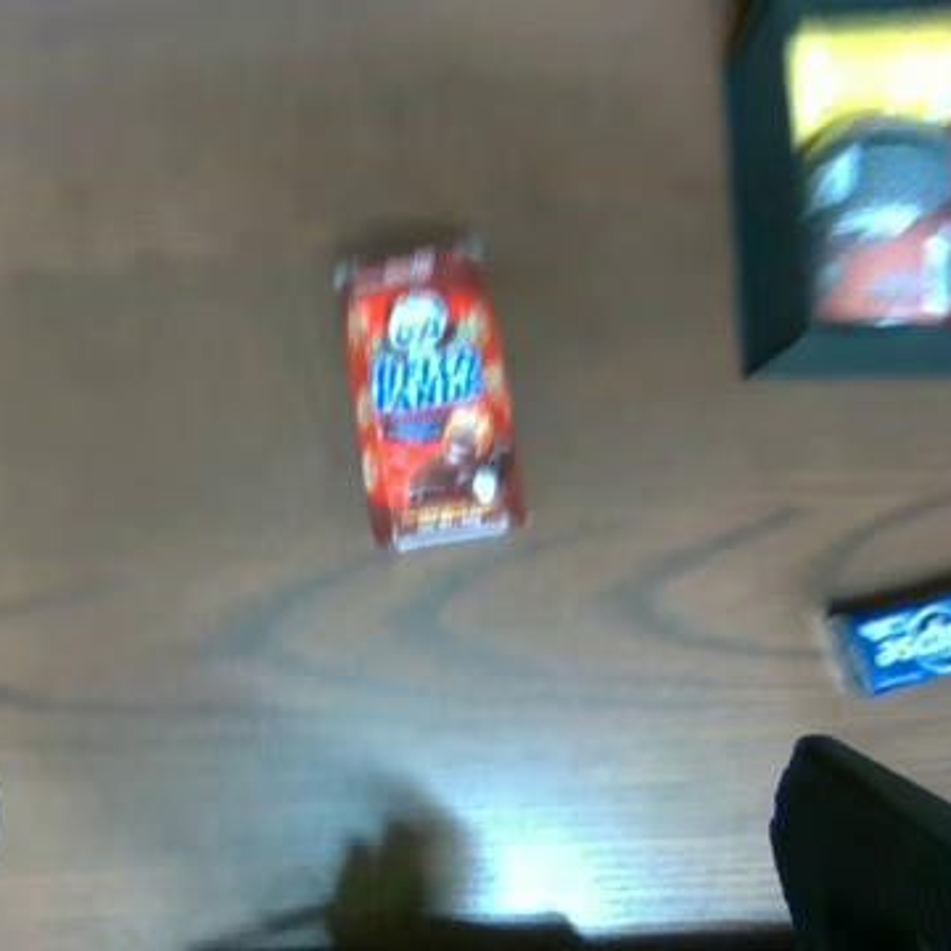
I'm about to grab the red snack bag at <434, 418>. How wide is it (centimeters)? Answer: I'd put it at 7.7 centimeters.
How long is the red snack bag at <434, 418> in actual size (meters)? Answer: close to 0.146 meters
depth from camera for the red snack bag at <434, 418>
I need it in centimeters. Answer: Maybe 42.2 centimeters.
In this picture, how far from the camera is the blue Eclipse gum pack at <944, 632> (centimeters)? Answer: The camera is 40.9 centimeters from the blue Eclipse gum pack at <944, 632>.
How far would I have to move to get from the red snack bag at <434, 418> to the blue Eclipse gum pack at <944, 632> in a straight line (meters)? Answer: It comes to 0.266 meters.
